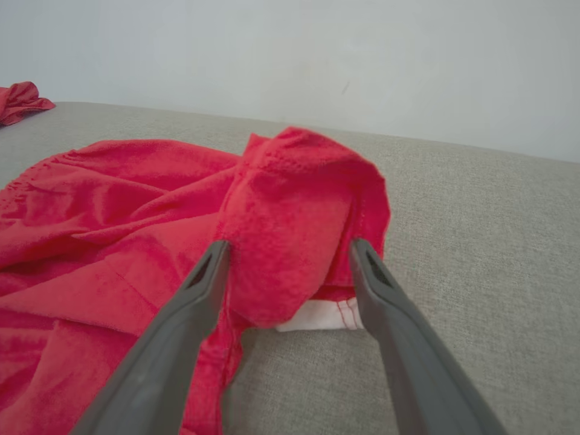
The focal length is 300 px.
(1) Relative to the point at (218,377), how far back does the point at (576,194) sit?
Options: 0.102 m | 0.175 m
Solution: 0.102 m
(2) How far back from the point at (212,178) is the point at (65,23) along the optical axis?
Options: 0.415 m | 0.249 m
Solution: 0.415 m
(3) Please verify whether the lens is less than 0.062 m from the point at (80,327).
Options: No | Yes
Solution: No
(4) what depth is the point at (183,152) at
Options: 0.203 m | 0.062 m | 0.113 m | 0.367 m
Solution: 0.203 m
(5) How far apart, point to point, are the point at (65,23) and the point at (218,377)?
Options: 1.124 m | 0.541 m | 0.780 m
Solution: 0.780 m
